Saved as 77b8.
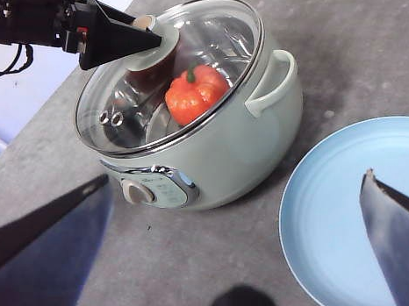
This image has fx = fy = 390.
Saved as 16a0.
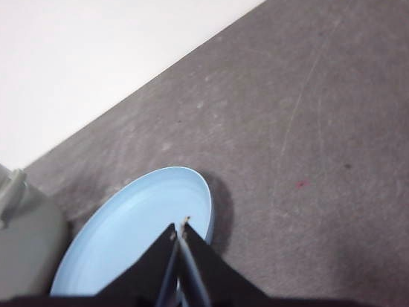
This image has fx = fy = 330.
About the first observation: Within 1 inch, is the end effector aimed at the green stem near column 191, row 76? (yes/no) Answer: no
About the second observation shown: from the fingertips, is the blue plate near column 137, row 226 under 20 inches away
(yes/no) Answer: yes
